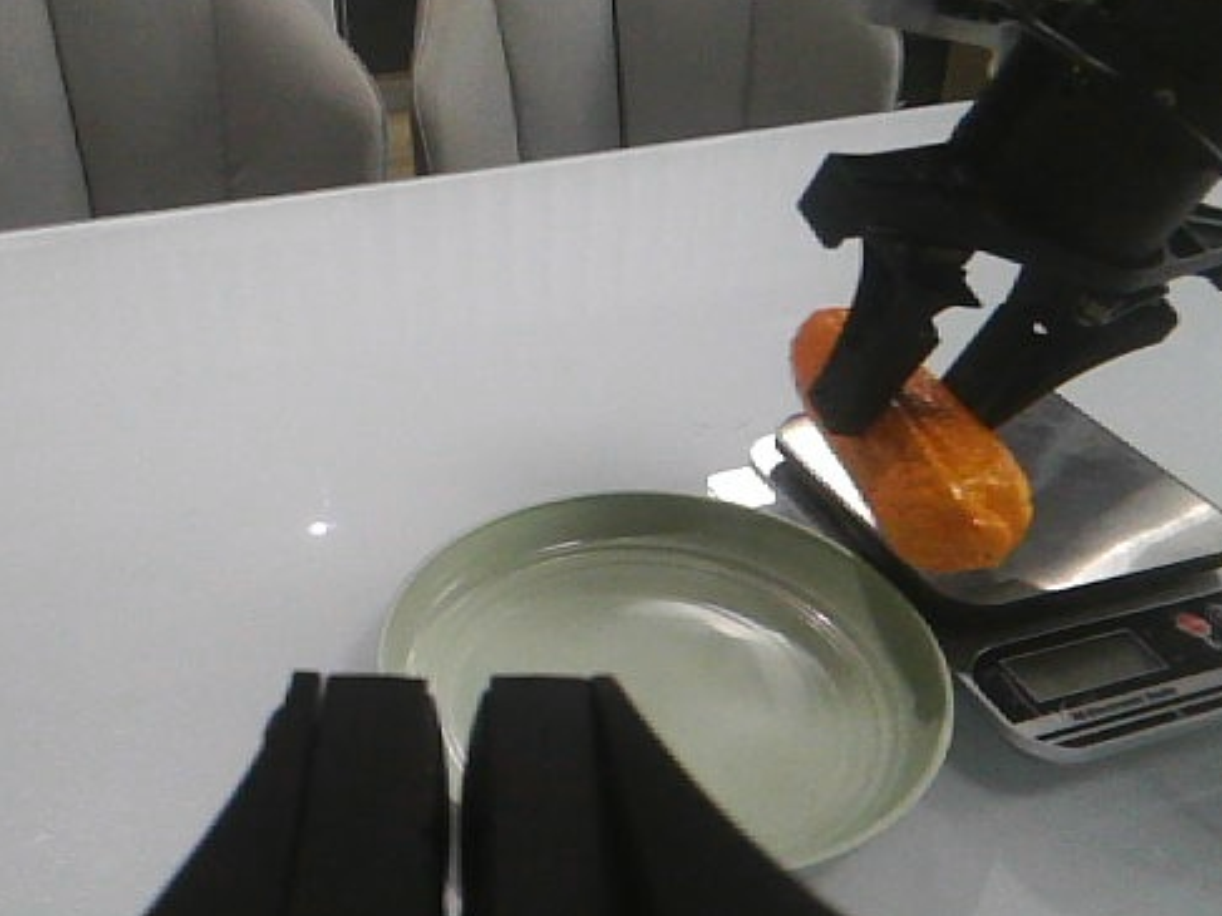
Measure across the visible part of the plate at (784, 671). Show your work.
Actual size ~ 19.7 cm
Opposite edges: (406, 586), (947, 738)
Apparent size = sqrt((947 - 406)**2 + (738 - 586)**2) = 562 px
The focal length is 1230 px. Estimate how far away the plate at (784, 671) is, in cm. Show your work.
Depth = focal length * actual size / apparent size = 1230 * 19.7 / 562 = 43.1 cm
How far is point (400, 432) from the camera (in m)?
0.623
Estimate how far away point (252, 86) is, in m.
1.114
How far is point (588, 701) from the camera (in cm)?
10.8
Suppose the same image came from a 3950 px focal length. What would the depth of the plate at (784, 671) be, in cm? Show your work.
Depth = focal length * actual size / apparent size = 3950 * 19.7 / 562 = 138.5 cm
